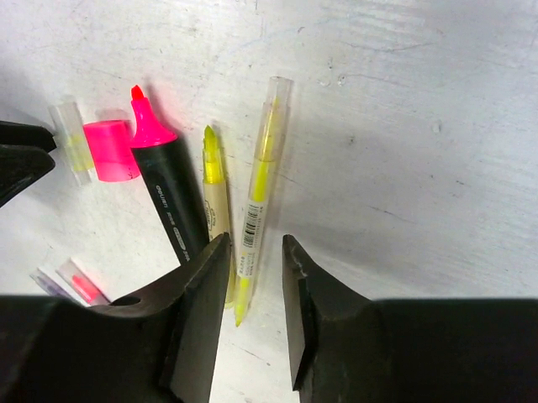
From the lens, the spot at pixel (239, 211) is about 16.7 cm away.
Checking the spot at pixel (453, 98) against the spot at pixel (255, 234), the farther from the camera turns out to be the spot at pixel (255, 234).
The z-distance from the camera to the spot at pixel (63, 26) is 16.5 cm.
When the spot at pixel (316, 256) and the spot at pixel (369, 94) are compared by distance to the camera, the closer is the spot at pixel (369, 94).
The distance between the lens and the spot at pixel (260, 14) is 12.1 cm.
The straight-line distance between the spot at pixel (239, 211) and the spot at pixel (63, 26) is 13.0 cm.
